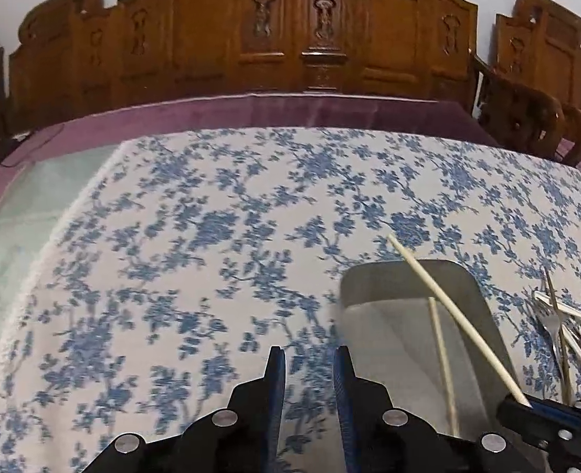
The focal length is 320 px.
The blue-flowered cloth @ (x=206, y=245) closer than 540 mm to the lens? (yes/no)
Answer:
yes
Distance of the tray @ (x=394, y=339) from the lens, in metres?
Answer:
Estimated at 0.259 m.
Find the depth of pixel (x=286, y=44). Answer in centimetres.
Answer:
Maybe 103.5 cm.
